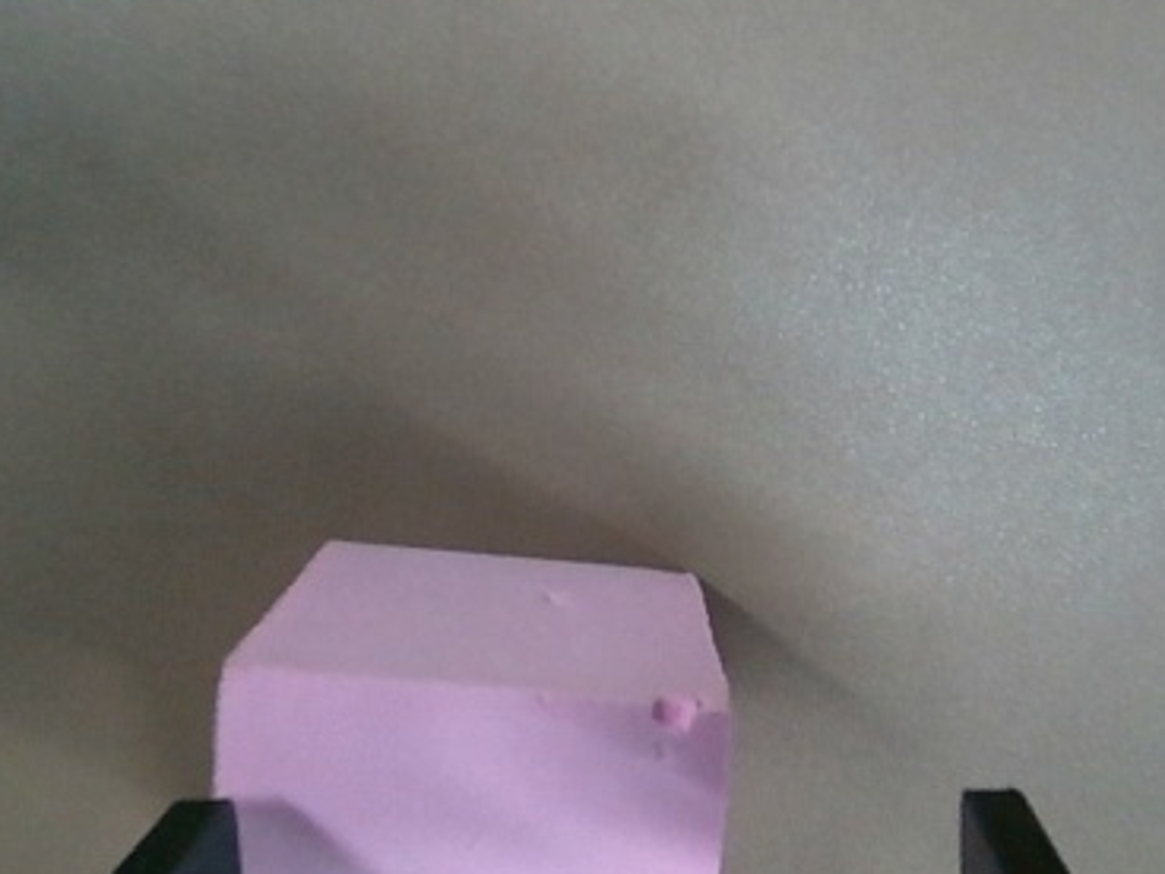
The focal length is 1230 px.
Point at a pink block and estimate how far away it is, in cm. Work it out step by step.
Location: (476, 752)
Edge pixels: (242, 829), (720, 845)
Apparent size = √((720 - 242)² + (845 - 829)²) = 478 px
True size ≈ 5.9 cm
Depth = focal length × true size / apparent size = 1230 × 5.9 / 478 = 15.2 cm
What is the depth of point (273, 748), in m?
0.148
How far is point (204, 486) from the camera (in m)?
0.201
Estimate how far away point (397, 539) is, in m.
0.204
